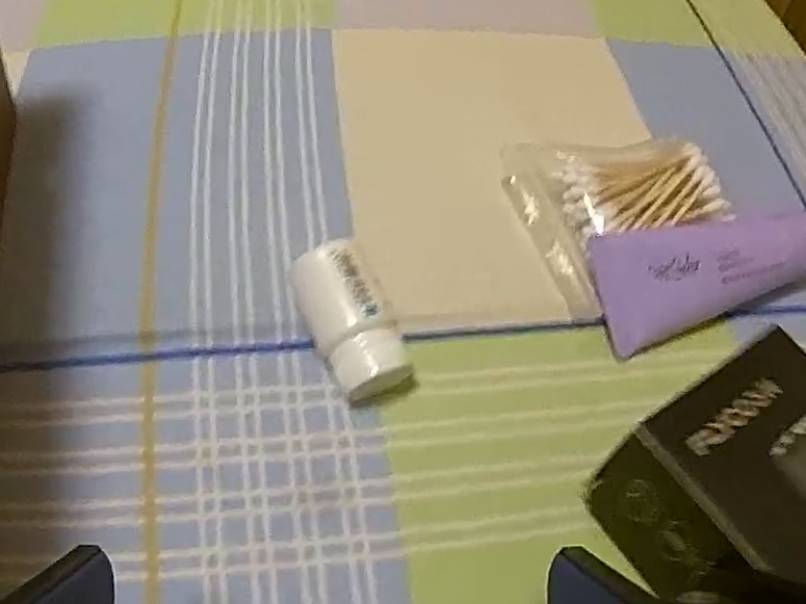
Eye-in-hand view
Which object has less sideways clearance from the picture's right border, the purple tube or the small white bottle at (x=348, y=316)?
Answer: The purple tube.
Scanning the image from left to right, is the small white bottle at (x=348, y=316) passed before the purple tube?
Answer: Yes.
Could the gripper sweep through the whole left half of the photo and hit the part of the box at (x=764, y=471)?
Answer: No.
